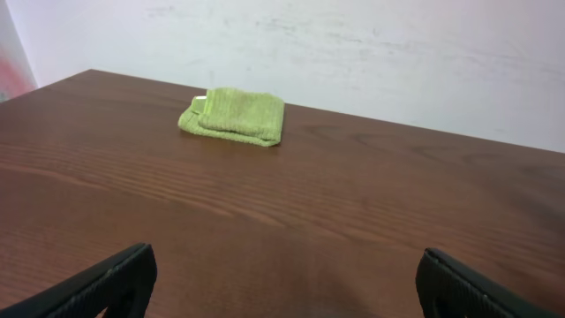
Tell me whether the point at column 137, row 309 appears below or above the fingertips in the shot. Below.
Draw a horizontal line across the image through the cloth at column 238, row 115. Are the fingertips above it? No.
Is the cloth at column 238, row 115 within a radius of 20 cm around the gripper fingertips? No.
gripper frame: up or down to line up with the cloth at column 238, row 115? Down.
